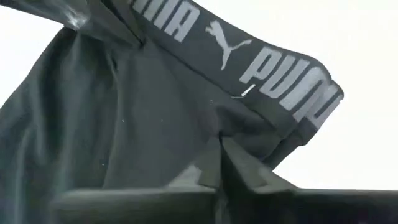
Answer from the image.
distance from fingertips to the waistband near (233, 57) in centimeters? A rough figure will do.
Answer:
6
